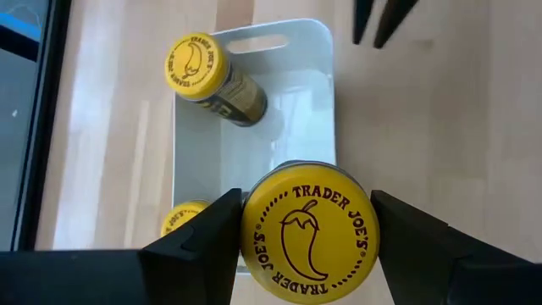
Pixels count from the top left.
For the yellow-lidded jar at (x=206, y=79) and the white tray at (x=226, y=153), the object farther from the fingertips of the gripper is the white tray.
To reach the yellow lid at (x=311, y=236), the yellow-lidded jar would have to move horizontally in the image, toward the right.
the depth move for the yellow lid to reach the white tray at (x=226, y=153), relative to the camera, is farther
